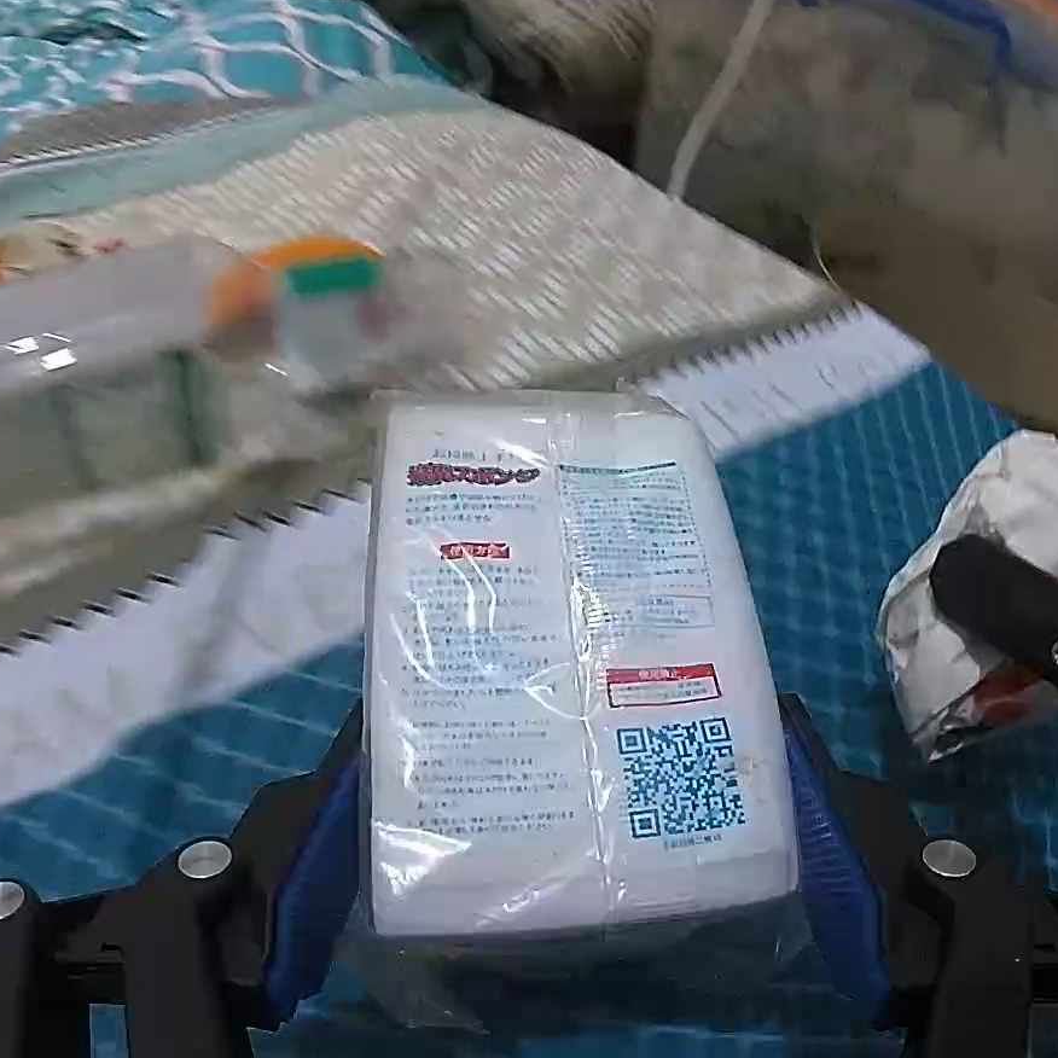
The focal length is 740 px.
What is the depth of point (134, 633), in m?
0.16
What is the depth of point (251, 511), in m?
0.19
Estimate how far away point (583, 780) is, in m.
0.10
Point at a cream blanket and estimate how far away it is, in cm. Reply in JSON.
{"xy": [478, 232], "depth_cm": 33.0}
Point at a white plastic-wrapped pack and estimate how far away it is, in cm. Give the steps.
Position in the image: (569, 655)
Edge pixels: (364, 678), (764, 649)
Apparent size = sqrt((764 - 364)**2 + (678 - 649)**2) = 401 px
Real size ~ 6.0 cm
Depth = focal length * real size / apparent size = 740 * 6.0 / 401 = 11.1 cm
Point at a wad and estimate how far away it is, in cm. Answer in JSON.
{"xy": [1027, 500], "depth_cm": 13.6}
